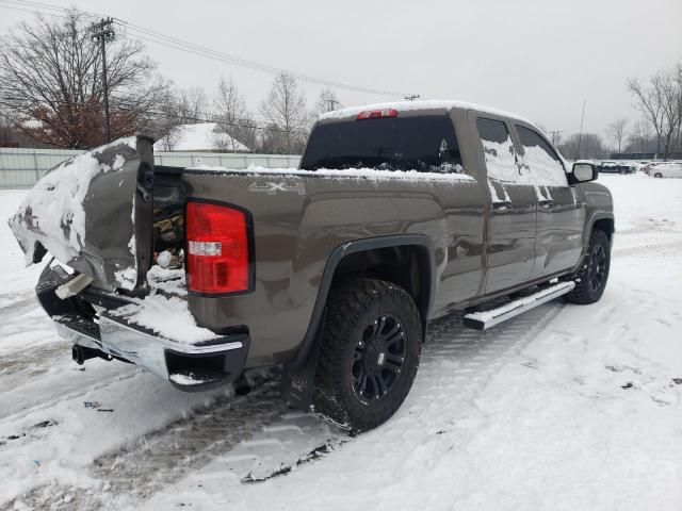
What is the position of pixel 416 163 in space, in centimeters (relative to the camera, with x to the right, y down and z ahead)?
(57, -70, 368)

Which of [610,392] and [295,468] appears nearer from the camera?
[295,468]

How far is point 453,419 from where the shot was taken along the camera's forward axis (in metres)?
2.89

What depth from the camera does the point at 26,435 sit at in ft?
8.79

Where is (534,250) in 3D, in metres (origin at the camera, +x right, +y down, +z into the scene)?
(1.64, -0.04, 4.11)

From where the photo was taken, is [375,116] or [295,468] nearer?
[295,468]

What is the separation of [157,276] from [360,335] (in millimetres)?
1086

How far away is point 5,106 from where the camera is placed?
123 ft

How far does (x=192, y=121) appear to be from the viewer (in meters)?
50.8

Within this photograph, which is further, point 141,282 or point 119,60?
point 119,60

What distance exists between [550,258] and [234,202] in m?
3.38

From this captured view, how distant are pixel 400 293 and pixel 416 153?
1.33 meters

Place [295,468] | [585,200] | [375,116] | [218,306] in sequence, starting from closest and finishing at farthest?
1. [218,306]
2. [295,468]
3. [375,116]
4. [585,200]

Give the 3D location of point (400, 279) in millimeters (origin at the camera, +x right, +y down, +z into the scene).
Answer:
(383, 155, 3139)

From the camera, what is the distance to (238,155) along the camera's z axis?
34.9 meters

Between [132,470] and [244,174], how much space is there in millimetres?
1583

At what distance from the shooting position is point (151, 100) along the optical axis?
40.9m

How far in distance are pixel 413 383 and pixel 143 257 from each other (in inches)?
83.5

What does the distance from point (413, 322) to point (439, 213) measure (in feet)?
2.32

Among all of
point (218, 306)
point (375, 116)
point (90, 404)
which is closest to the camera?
point (218, 306)

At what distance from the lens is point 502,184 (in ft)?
12.3

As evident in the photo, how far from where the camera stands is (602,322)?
4832 millimetres

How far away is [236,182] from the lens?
2.07m
